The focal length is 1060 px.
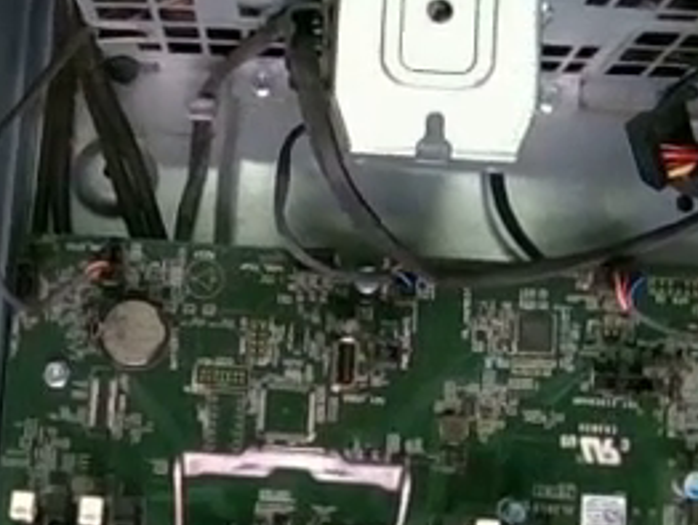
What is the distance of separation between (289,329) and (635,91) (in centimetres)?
13.8

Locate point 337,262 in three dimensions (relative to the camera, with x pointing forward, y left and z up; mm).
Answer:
(329, 4, 0)

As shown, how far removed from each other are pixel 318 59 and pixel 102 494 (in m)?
0.146

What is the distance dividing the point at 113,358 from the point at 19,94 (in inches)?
3.49

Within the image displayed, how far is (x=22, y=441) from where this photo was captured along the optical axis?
12.41 inches

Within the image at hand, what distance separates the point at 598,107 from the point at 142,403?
17.7 cm

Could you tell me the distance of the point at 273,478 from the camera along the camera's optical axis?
319 millimetres

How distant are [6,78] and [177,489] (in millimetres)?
134

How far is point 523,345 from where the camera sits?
1.084ft

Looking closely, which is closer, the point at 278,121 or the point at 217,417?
the point at 217,417

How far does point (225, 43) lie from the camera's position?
33.4 centimetres

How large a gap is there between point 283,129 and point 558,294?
0.102m

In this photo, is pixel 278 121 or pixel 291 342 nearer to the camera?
pixel 291 342

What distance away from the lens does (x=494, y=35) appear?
25.9cm

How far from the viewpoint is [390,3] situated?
258 mm

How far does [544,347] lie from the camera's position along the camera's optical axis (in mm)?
331

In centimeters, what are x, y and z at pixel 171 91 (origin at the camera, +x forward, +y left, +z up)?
(35.2, 6.0, 5.7)

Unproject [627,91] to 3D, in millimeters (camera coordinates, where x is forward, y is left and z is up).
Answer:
(360, -89, 55)

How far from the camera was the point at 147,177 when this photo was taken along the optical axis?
34.3 centimetres

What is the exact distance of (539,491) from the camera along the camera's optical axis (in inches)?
12.74

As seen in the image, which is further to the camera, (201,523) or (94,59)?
(94,59)
